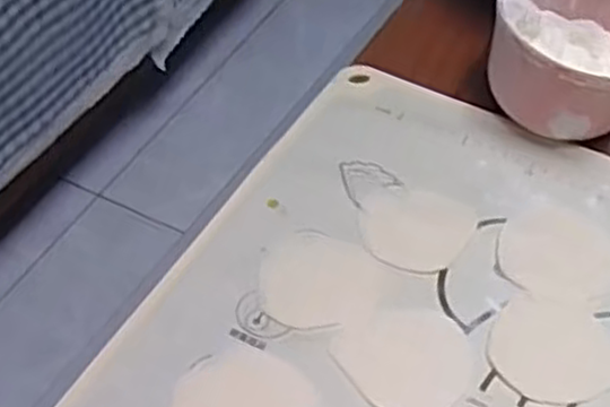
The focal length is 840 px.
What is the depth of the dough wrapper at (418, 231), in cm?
52.3
